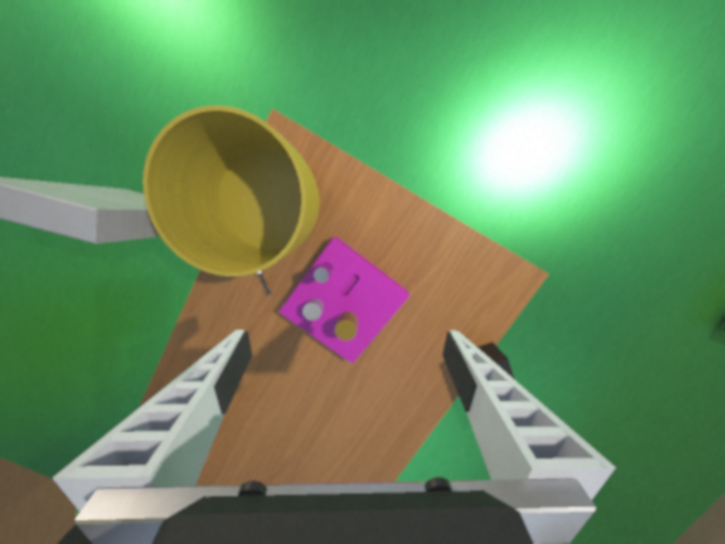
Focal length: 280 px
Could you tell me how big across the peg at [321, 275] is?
1.1 cm.
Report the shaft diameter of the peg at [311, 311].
1.5 cm.
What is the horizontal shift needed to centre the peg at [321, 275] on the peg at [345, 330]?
4.9 cm.
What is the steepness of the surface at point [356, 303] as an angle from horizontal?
1 degree.
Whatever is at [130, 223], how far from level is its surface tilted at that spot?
90 degrees.
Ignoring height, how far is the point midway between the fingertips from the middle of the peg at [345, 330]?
4.3 cm.
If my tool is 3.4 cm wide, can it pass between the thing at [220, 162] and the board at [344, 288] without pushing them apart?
No.
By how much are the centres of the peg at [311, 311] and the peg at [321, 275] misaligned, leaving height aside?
3.5 cm.
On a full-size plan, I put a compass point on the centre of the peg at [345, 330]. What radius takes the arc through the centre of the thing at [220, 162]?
12.2 cm.
